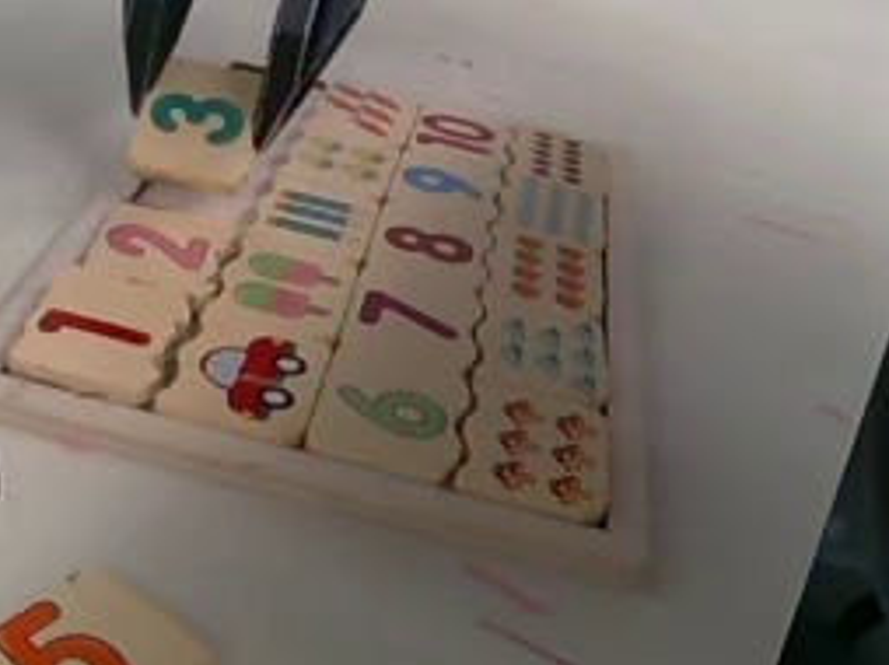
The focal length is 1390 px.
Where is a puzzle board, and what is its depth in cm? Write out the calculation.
Pixel: (390, 330)
Endpoints: (73, 221), (641, 373)
Apparent size = √((641 - 73)² + (373 - 221)²) = 588 px
Actual size ≈ 12.5 cm
Distance from the camera = focal length · actual size / apparent size = 1390 · 12.5 / 588 = 29.5 cm
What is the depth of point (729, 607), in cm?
23.8
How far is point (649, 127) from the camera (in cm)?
43.5
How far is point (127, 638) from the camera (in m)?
0.194
